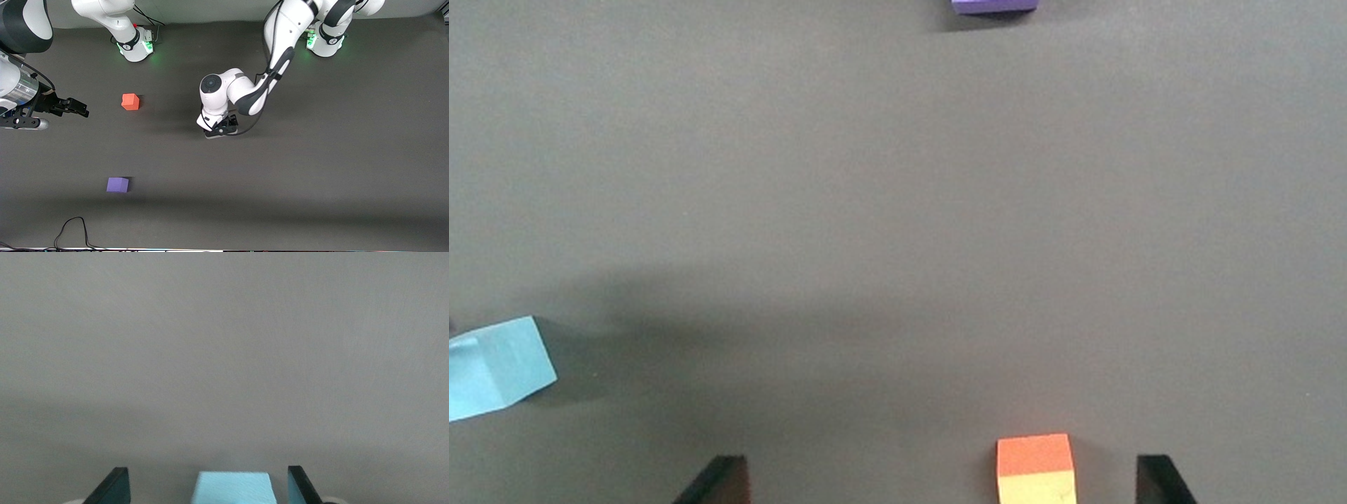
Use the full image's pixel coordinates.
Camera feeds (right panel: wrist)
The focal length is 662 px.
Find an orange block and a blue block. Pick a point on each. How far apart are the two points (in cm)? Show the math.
Orange block: at (1037, 487), depth ≈ 52.0 cm
Blue block: at (489, 365), depth ≈ 52.3 cm
Offset across the image ≈ 44.9 cm
Depth offset = 52.3 − 52.0 = 0.3 cm
Straight-line distance = √(offset across the image² + depth offset²) = √(44.9² + 0.3²) = 44.9 cm
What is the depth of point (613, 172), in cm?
54.4
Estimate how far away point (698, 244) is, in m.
0.554
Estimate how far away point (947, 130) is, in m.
0.525
